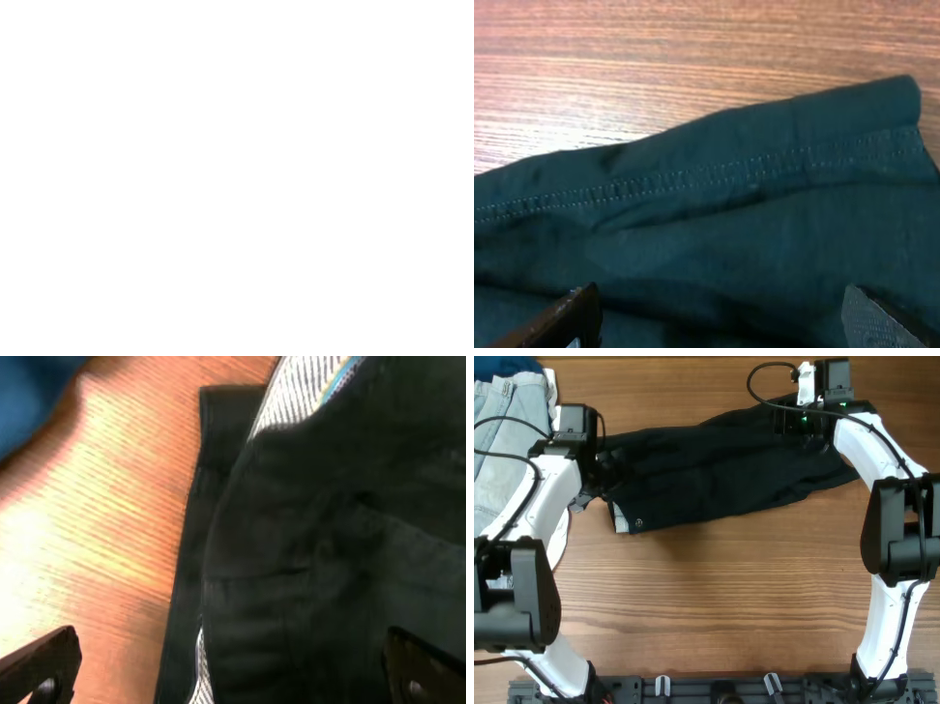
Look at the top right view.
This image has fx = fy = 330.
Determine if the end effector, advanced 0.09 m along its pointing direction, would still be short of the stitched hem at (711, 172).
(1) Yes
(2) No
2
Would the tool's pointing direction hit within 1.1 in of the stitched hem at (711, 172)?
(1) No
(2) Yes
2
